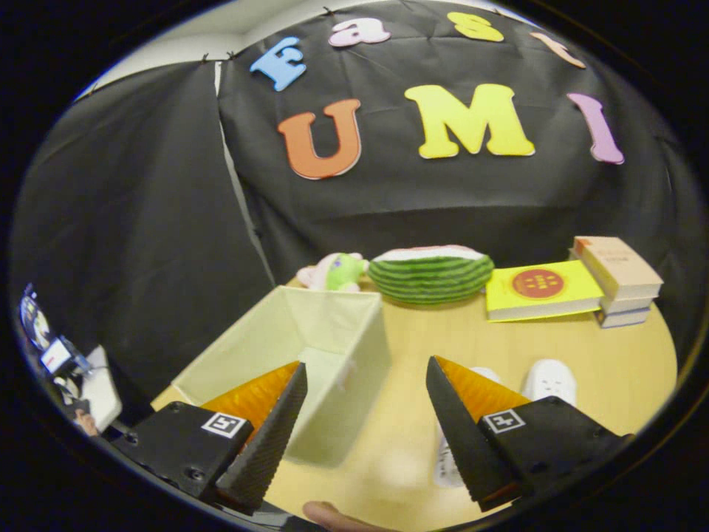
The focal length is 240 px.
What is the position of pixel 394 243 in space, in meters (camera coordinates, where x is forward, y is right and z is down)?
(0.792, 0.133, -0.087)

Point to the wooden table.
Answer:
(623, 362)

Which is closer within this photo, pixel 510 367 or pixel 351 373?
pixel 351 373

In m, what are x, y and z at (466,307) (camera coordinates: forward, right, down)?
(0.512, 0.264, 0.113)

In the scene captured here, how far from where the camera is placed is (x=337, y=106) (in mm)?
635

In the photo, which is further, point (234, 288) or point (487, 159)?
point (234, 288)

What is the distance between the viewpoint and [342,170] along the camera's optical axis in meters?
0.740

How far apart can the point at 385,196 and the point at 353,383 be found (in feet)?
2.119

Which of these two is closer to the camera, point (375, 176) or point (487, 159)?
point (487, 159)

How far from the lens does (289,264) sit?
997 millimetres

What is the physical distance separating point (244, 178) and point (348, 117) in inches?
20.75

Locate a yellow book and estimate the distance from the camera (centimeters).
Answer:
(541, 289), 40.5 centimeters

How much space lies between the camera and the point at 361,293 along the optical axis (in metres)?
0.321

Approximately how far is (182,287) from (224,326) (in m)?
0.272

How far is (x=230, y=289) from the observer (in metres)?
0.900

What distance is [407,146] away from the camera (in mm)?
633

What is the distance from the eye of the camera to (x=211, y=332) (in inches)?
32.36

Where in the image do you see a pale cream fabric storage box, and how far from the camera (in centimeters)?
(298,347), 42.5 centimeters

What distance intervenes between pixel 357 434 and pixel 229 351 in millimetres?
230

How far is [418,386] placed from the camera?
33.1 centimetres

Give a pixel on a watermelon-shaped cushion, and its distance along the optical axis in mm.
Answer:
[431,274], 473 mm
